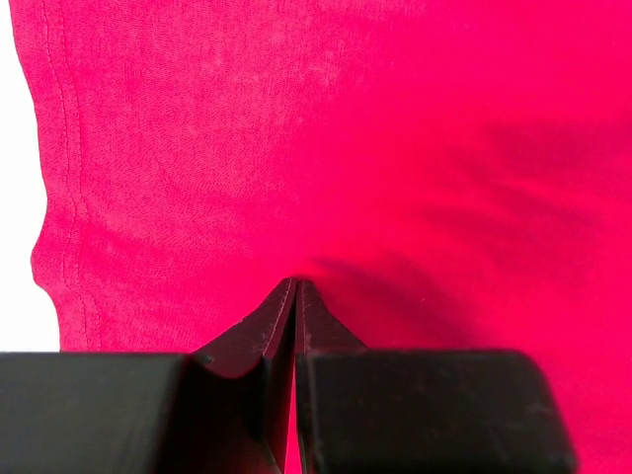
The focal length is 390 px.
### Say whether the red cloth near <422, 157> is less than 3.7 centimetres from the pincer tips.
no

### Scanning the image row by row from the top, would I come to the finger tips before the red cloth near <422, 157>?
no

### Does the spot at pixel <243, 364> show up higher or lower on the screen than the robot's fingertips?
lower

